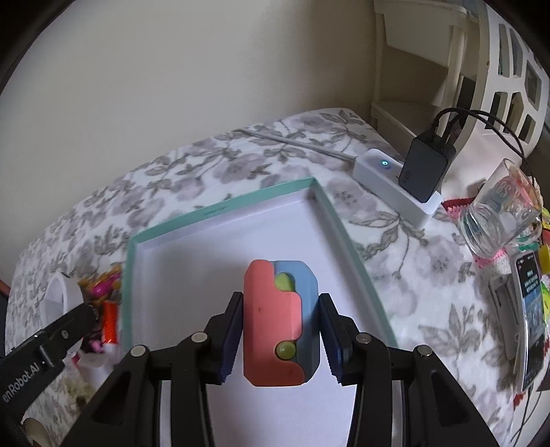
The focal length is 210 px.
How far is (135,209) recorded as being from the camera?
28.3cm

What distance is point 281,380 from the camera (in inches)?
3.56

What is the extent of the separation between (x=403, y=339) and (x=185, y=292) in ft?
0.710

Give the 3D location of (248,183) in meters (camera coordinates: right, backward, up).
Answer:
(-0.041, -0.274, 0.078)

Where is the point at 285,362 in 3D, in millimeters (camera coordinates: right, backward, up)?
(3, -94, -60)

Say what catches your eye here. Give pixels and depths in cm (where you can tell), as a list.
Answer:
- black charger [425, 169]: 16.2 cm
- phone [533, 320]
- blue light [385, 163]: 22.5 cm
- clear glass jar [498, 220]

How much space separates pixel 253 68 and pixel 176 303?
0.407 metres

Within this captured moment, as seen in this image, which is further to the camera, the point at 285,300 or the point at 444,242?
the point at 444,242

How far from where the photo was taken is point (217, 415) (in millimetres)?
132

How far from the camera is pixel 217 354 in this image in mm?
69

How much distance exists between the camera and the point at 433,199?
191 mm

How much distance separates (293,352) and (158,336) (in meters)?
0.159

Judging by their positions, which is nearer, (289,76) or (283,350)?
(283,350)

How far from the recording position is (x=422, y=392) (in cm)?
4.3

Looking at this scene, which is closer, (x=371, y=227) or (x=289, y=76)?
(x=371, y=227)

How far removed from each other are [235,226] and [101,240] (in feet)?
0.826

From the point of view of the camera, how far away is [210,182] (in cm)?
28.6

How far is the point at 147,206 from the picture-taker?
0.281 metres
